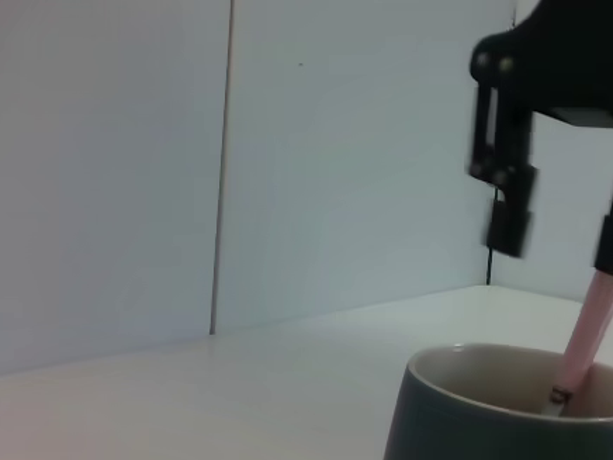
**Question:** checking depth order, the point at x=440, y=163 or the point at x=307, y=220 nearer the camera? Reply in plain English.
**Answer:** That would be the point at x=307, y=220.

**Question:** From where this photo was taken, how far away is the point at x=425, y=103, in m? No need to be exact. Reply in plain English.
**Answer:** I'd say 0.78 m.

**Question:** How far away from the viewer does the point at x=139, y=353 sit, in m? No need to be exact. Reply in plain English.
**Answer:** Somewhere near 0.58 m.

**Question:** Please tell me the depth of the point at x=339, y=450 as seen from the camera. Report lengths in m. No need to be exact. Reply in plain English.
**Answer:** Approximately 0.44 m.

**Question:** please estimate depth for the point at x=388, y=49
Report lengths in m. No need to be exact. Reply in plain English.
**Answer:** Somewhere near 0.72 m.

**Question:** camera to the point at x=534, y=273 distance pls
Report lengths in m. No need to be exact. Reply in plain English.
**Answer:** It's 0.89 m away.

